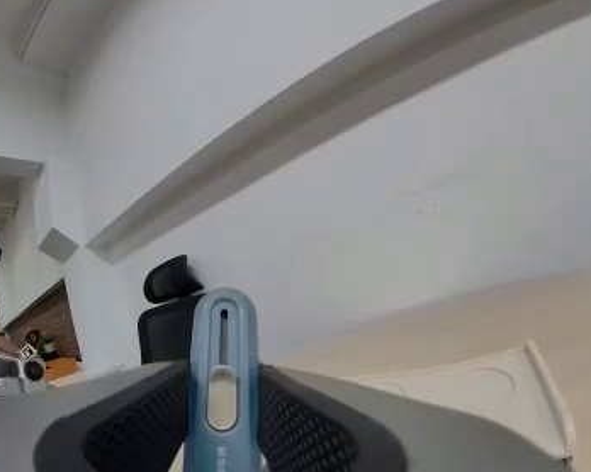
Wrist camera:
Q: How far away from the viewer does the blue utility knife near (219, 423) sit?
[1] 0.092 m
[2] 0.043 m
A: 1
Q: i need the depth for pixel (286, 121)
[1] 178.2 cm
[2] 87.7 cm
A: 2
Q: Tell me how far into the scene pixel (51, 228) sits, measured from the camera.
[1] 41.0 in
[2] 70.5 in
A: 1
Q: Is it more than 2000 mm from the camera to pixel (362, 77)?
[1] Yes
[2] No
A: 2
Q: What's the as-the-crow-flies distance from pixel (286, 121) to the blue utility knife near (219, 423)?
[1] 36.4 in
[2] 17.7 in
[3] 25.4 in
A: 1
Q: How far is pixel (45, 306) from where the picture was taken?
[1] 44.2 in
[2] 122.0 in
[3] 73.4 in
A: 3
